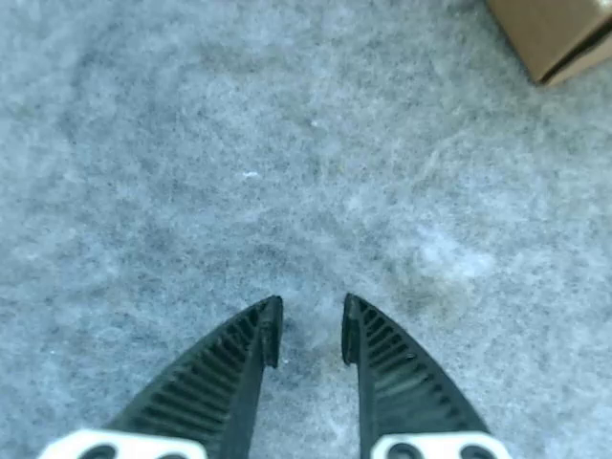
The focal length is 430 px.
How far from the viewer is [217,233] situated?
0.142m

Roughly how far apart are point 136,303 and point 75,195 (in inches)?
1.63

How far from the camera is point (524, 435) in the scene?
0.134 m

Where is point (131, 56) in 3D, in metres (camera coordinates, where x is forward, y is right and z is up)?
(0.149, -0.064, 0.060)

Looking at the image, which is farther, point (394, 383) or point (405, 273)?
point (405, 273)

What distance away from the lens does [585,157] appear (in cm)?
14.5

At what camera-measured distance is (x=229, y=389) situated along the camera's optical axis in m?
0.091

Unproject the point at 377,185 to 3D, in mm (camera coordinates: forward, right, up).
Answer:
(144, 20, 15)

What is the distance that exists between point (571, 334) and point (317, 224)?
8.9 cm

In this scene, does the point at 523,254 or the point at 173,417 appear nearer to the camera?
the point at 173,417

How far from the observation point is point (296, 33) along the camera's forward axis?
151 millimetres

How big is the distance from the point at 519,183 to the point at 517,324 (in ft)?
0.152

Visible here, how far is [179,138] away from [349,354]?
9.0cm

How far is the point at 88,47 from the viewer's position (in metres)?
0.150

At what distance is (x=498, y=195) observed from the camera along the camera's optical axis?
0.144 m

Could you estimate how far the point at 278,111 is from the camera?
0.147 m

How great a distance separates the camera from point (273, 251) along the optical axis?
14.1cm

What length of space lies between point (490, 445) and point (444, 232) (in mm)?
78

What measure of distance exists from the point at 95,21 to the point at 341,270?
0.400ft

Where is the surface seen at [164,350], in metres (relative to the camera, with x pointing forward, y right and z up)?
(0.136, -0.048, -0.038)
